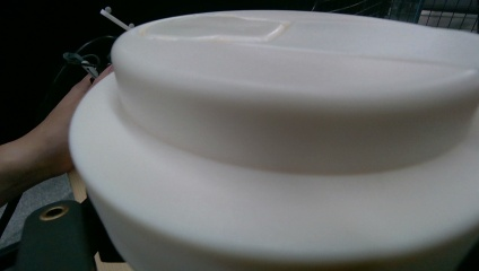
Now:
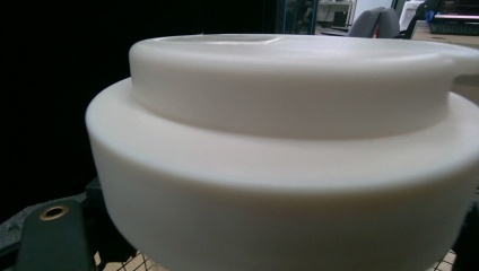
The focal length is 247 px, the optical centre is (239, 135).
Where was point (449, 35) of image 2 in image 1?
out of view
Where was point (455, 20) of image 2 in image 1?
out of view
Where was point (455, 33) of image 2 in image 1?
out of view
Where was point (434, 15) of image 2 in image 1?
out of view
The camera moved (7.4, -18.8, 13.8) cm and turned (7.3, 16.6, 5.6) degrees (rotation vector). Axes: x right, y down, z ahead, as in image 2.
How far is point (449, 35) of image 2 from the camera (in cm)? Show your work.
Match in image 1: out of view, so can't triangulate
Depth: about 127.9 cm
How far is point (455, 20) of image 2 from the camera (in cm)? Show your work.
Match in image 1: out of view, so can't triangulate
Depth: about 129.1 cm
